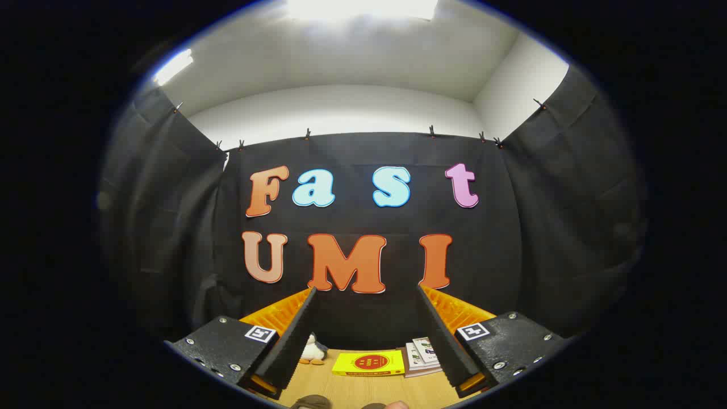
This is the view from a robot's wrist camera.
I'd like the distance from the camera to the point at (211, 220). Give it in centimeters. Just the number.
88.0
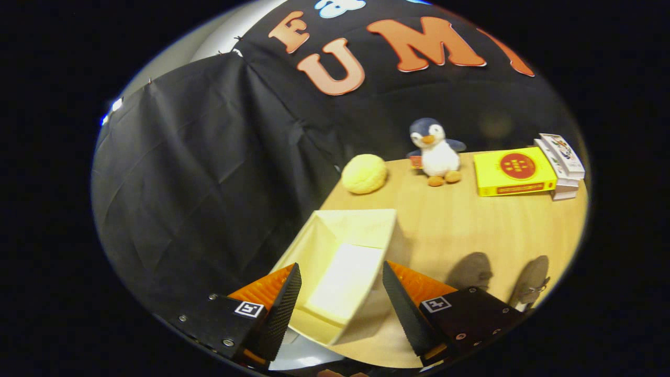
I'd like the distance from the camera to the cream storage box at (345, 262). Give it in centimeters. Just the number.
40.7
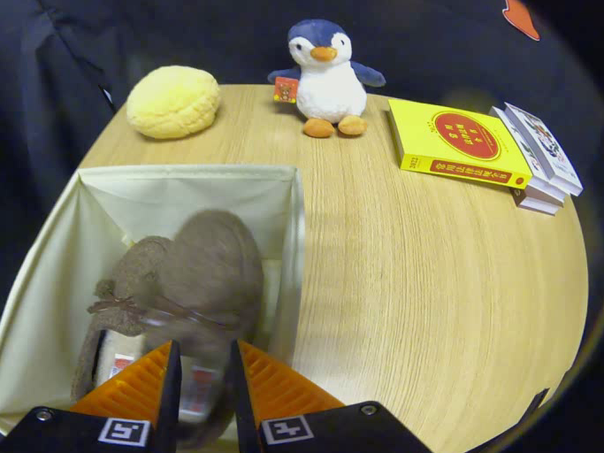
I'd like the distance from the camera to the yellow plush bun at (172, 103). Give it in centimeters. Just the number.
38.0
